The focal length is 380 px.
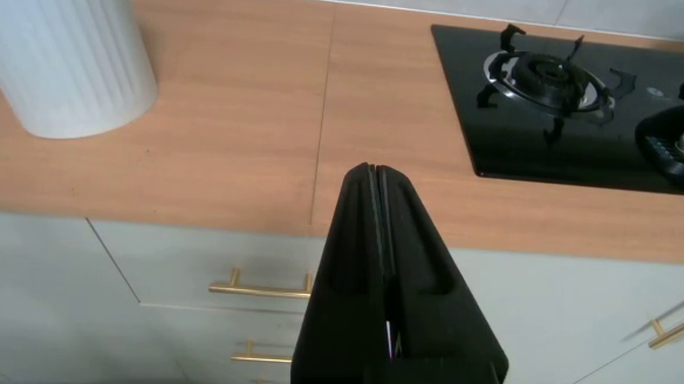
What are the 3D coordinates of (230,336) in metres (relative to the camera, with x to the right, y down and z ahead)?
(-0.176, 0.228, 0.608)

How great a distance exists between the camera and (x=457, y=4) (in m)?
0.736

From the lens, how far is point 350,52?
1.986 ft

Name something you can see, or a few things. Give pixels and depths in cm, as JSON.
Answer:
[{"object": "holder", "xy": [61, 48], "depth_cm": 35.4}]

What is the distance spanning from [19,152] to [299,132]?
0.286 meters

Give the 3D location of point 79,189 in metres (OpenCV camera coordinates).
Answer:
(-0.251, -0.003, 0.369)

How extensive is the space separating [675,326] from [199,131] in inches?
26.46

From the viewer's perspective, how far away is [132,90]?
436 mm

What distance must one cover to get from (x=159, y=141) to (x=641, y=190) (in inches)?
21.71

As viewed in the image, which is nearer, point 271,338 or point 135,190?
point 135,190

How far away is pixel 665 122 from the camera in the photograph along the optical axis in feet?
1.783

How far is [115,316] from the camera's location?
56.3 cm

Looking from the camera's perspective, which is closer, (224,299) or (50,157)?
(50,157)

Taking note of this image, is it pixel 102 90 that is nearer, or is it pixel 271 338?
pixel 102 90

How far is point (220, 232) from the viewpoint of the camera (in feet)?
1.206

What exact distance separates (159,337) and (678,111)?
0.878m

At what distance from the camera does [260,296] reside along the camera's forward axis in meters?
0.496

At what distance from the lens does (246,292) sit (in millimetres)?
459
